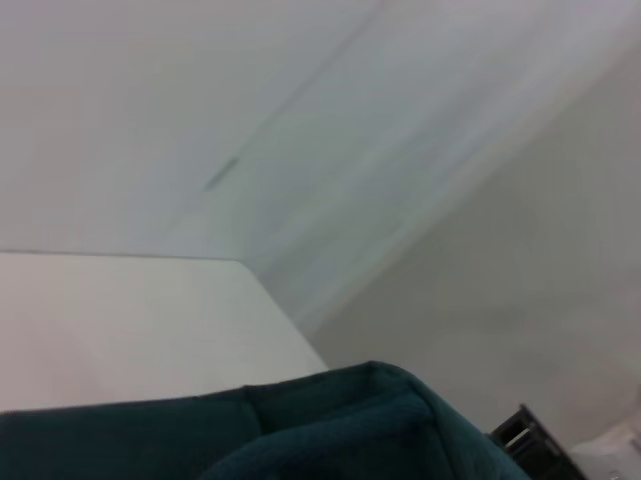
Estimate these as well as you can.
Query: Checking: how far is the spot at pixel x=284, y=50 from my camera right now?
Options: 0.5 meters | 2.7 meters | 0.9 meters | 1.6 meters
Result: 0.5 meters
Query: is the camera less than 0.18 meters away from the spot at pixel x=51, y=53
Options: No | Yes
Result: No
Query: Where along the depth axis is the spot at pixel x=461, y=389, counting from the camera?
Options: 4.7 meters | 1.0 meters | 2.8 meters | 1.7 meters
Result: 1.7 meters
Query: How far are the spot at pixel x=284, y=50 and the spot at pixel x=639, y=85 from each other?
Options: 1.4 meters | 0.9 meters
Result: 1.4 meters
